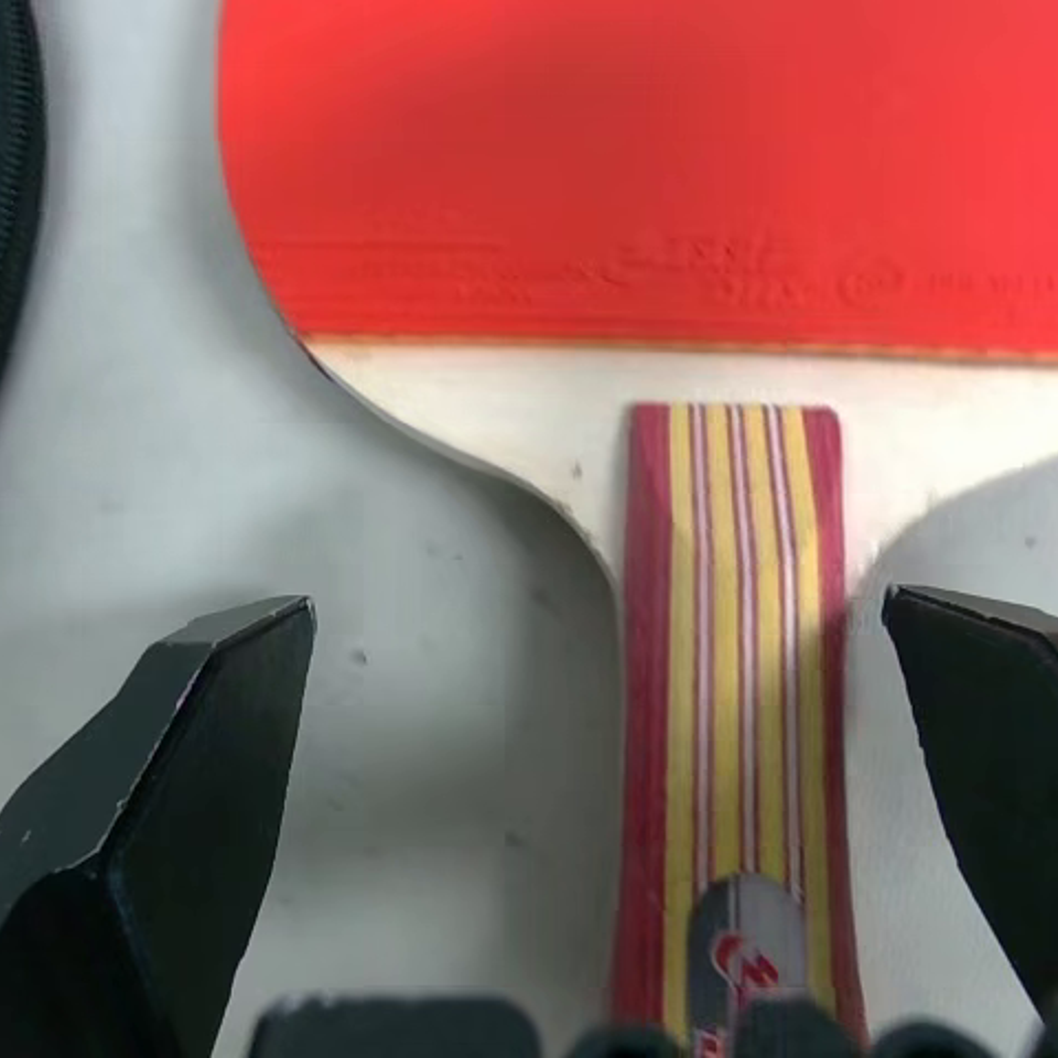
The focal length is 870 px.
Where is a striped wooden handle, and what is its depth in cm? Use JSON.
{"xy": [737, 909], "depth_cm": 8.9}
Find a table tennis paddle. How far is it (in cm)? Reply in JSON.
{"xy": [576, 232], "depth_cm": 11.8}
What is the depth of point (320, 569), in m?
0.120
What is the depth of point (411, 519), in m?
0.121
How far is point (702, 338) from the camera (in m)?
0.113
